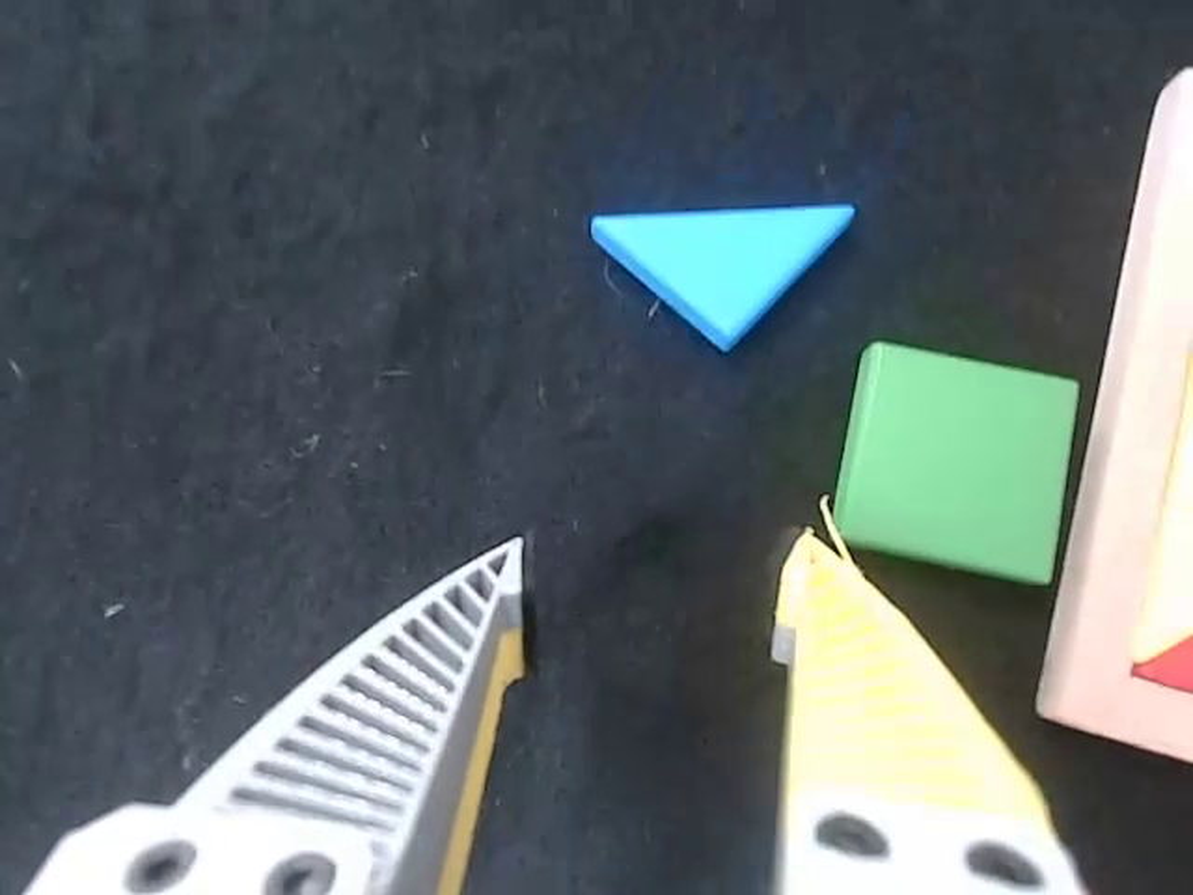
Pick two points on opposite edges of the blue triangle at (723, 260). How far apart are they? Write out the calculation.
True span ≈ 2.7 cm
Opposite edges: (721, 209), (728, 350)
Apparent span = √((728 - 721)² + (350 - 209)²) = 141 px
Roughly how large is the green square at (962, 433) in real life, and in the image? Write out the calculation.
True span ≈ 3.5 cm
Opposite edges: (937, 564), (977, 361)
Apparent span = √((977 - 937)² + (564 - 361)²) = 207 px
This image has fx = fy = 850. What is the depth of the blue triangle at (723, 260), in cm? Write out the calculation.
Depth = focal length · true span / apparent span = 850 · 2.7 / 141 = 16.3 cm
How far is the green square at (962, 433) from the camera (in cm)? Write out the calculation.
Depth = focal length · true span / apparent span = 850 · 3.5 / 207 = 14.4 cm
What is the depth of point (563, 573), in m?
0.15
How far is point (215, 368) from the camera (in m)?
0.17
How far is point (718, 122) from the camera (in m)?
0.17
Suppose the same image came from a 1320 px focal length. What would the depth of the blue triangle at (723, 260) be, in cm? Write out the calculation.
Depth = focal length · true span / apparent span = 1320 · 2.7 / 141 = 25.3 cm
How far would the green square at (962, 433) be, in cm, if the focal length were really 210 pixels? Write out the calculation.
Depth = focal length · true span / apparent span = 210 · 3.5 / 207 = 3.6 cm
